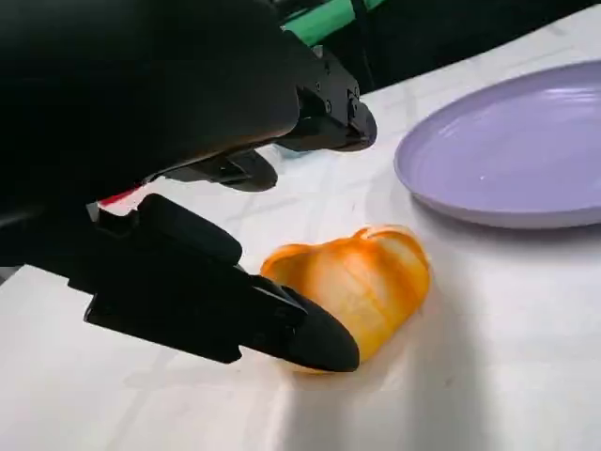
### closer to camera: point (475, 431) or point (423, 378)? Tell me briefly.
That would be point (475, 431).

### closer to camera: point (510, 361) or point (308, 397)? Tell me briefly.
That would be point (510, 361).

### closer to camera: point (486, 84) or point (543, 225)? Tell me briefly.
That would be point (543, 225).

